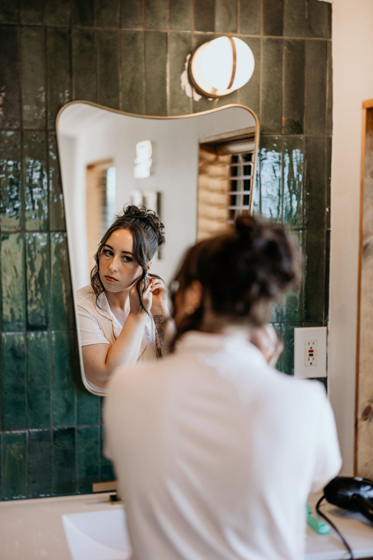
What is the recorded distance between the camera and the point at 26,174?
140 centimetres

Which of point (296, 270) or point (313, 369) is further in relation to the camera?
point (313, 369)

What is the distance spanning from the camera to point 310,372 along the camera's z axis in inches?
63.7

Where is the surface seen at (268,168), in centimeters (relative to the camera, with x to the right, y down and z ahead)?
(26, -35, 155)

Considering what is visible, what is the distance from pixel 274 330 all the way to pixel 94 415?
24.8 inches

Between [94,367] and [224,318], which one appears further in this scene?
[94,367]

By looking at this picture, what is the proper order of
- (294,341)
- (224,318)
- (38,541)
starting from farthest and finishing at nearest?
(294,341) → (38,541) → (224,318)

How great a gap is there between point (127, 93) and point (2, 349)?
837mm

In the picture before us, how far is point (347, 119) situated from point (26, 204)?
1.02 metres

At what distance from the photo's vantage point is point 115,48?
1.41 metres

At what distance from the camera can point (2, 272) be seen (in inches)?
55.7

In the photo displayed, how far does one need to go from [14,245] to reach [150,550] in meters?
0.96

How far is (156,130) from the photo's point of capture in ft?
4.69

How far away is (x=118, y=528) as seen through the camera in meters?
1.40

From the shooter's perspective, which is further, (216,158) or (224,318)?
(216,158)

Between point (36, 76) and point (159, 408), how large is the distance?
1.09m

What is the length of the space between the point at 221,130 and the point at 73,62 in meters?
0.47

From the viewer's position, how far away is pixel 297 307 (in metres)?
1.61

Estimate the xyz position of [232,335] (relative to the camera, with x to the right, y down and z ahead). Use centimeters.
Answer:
(7, 8, 71)

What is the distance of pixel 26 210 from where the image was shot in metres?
1.41

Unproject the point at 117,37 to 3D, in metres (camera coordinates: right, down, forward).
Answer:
(-0.20, -0.71, 1.41)

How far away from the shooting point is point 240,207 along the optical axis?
1.50 metres

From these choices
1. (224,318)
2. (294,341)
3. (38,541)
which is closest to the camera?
(224,318)
